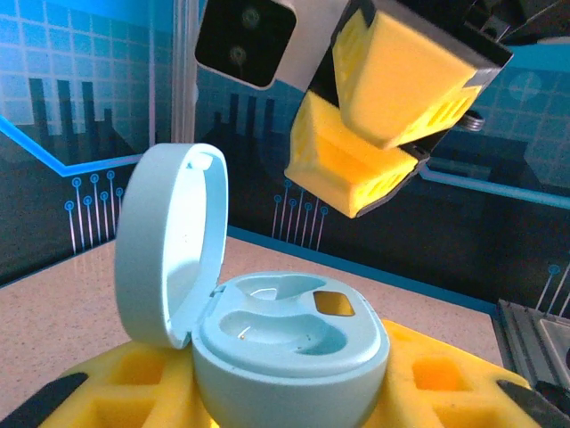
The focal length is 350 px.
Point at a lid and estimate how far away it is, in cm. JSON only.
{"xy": [189, 240], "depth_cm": 9.1}
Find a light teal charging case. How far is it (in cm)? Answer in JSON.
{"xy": [280, 363], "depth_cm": 5.4}
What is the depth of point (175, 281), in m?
0.080
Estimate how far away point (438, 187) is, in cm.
63.8
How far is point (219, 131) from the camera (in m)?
0.785
